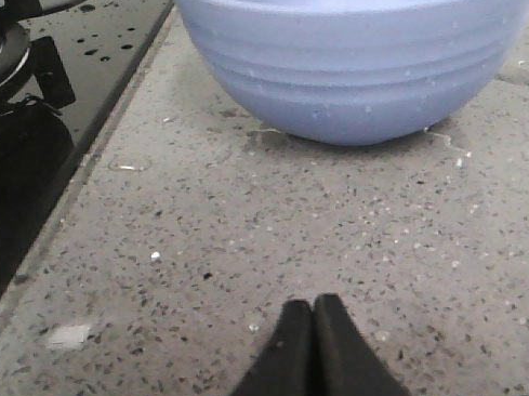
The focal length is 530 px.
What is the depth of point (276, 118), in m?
0.213
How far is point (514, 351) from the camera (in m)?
0.147
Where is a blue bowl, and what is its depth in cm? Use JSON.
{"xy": [347, 43], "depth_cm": 16.8}
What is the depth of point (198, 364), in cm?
14.9
